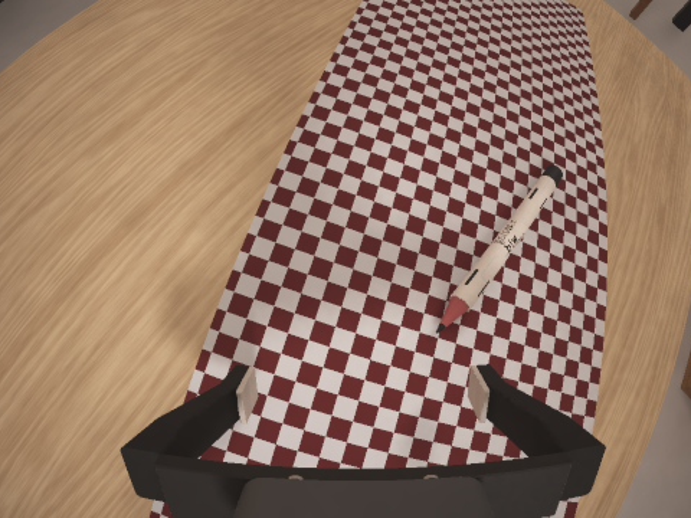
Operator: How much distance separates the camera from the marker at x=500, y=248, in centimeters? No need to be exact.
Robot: 21 cm
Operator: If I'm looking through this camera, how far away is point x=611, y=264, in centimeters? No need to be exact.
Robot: 24 cm
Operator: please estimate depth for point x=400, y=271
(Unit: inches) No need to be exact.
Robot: 8 in
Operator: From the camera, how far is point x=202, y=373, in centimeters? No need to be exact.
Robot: 18 cm
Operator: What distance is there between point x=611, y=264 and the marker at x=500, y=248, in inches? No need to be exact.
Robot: 4 in
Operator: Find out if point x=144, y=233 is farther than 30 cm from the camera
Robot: no
